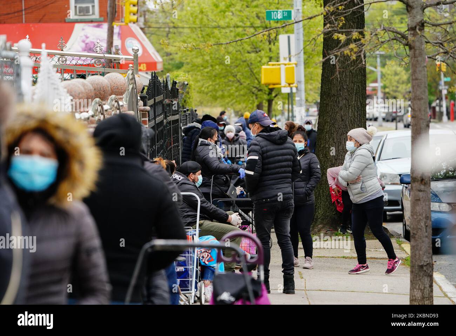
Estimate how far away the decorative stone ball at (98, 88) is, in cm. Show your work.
Edge pixels: (93, 75), (105, 100)
Real size ≈ 28.9 cm
Size in pixels = √((105 − 93)² + (100 − 75)²) = 28 px
Focal length ≈ 1270 px
Depth = focal length × real size ÷ size in pixels = 1270 × 28.9 ÷ 28 = 1310.8 cm
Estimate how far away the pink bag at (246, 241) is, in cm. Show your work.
Edge pixels: (248, 225), (248, 253)
Real size ≈ 33.4 cm
Size in pixels = 253 − 225 = 28 px
Depth = focal length × real size ÷ size in pixels = 1270 × 33.4 ÷ 28 = 1514.9 cm
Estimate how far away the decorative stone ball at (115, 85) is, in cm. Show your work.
Edge pixels: (115, 72), (115, 95)
Real size ≈ 26.4 cm
Size in pixels = 95 − 72 = 23 px
Depth = focal length × real size ÷ size in pixels = 1270 × 26.4 ÷ 23 = 1457.7 cm
